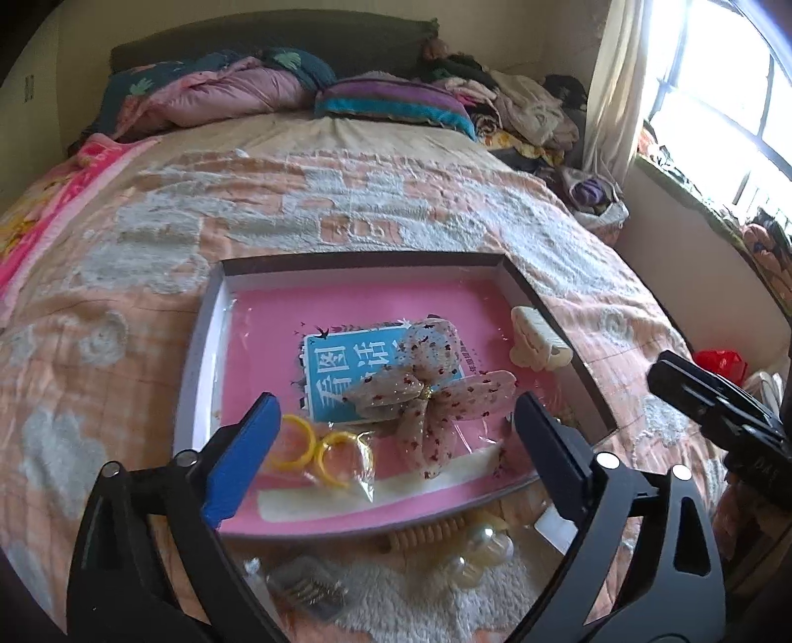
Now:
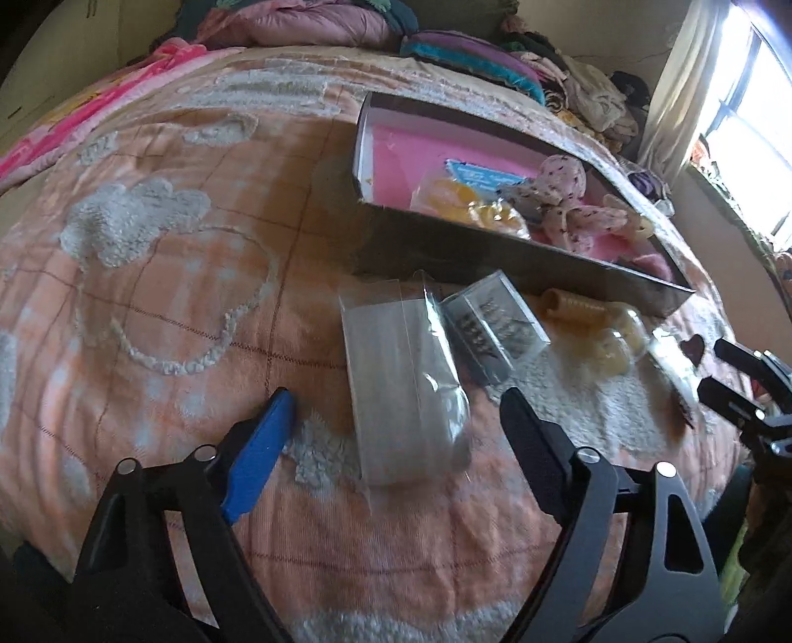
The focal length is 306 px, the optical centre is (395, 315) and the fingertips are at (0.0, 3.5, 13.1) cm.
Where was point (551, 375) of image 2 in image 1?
[393, 596]
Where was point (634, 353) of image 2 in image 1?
[491, 563]
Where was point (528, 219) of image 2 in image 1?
[385, 423]
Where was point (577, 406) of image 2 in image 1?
[419, 617]
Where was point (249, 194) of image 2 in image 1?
[131, 450]
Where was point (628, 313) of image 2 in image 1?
[481, 534]
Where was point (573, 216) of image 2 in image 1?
[441, 402]
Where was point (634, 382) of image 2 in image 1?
[512, 564]
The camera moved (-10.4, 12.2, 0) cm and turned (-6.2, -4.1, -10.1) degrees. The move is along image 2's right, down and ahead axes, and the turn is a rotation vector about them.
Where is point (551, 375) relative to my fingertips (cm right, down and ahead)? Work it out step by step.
Same point in image 1: (393, 596)
Lens distortion: too large to triangulate
Depth by eye ≈ 14.2 cm
Right of the camera ≈ 8.1 cm
Down from the camera ≈ 3.2 cm
From the fingertips = (right, down, depth) - fingertips = (8.1, 3.2, 14.2) - (0.0, 3.5, 13.1) = (8.1, -0.3, 1.1) cm
Between the fingers? no
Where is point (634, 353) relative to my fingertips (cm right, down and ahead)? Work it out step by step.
Same point in image 1: (491, 563)
Lens distortion: too large to triangulate
Depth by eye ≈ 14.2 cm
Right of the camera ≈ 14.5 cm
Down from the camera ≈ 2.4 cm
From the fingertips = (right, down, depth) - fingertips = (14.5, 2.4, 14.2) - (0.0, 3.5, 13.1) = (14.5, -1.1, 1.1) cm
Between the fingers? no
